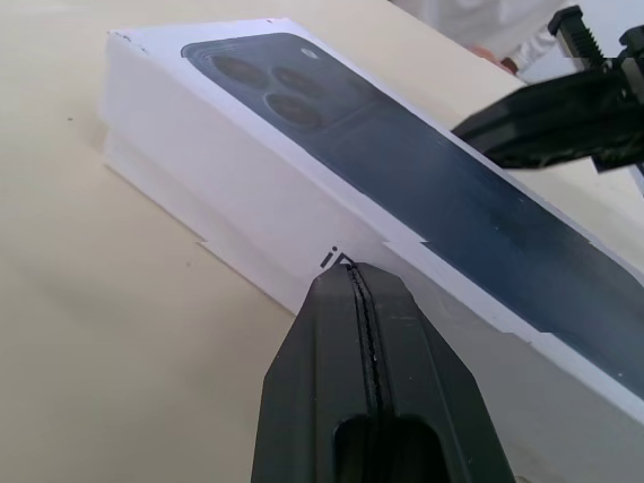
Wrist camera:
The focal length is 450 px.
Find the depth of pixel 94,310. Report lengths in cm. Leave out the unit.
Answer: 10.0
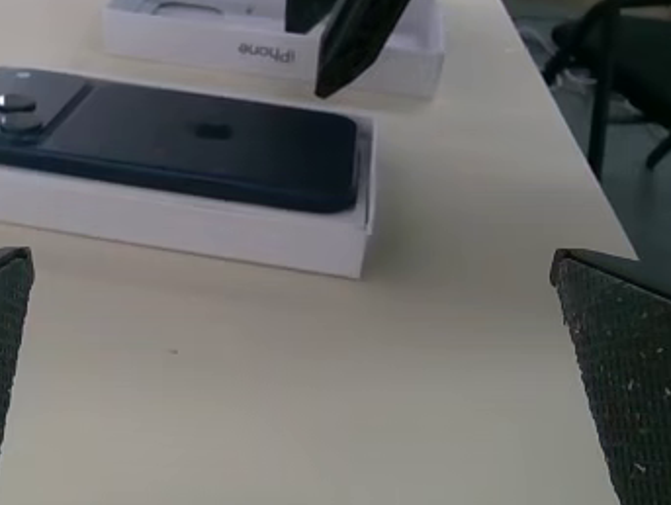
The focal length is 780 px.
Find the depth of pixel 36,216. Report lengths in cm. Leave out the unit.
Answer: 26.8
